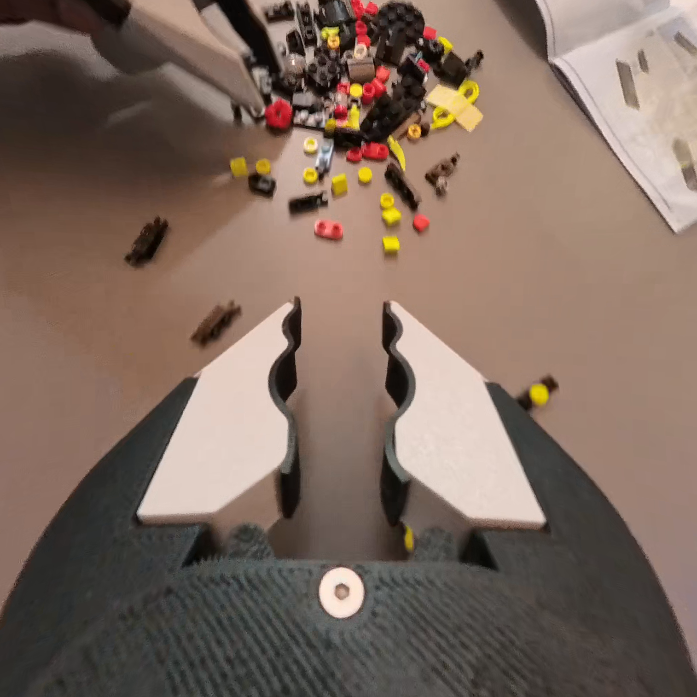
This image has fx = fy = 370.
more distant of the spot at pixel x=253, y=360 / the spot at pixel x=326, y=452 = The spot at pixel x=326, y=452
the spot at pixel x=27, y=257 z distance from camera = 0.18 m
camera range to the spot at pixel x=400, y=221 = 0.21 m
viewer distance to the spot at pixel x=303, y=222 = 0.20 m
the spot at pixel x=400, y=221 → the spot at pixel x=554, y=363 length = 0.11 m
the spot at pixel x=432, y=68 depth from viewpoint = 0.23 m
